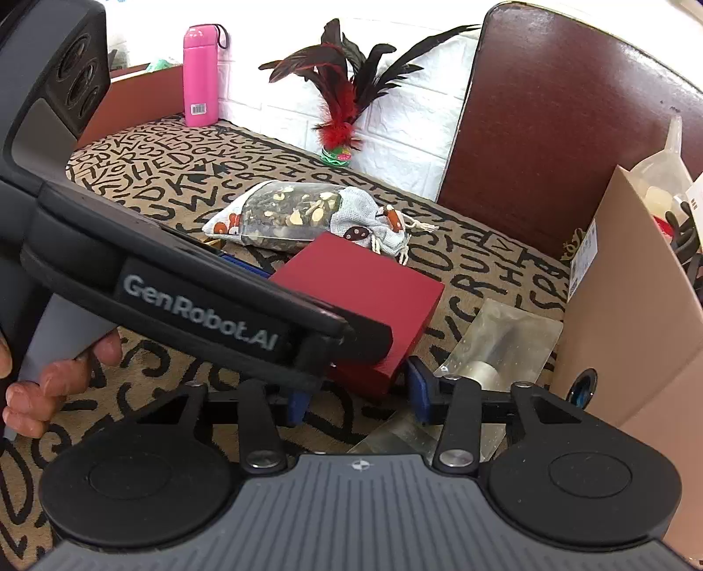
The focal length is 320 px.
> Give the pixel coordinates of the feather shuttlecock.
(x=338, y=110)
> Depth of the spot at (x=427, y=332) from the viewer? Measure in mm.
196
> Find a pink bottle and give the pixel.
(x=200, y=75)
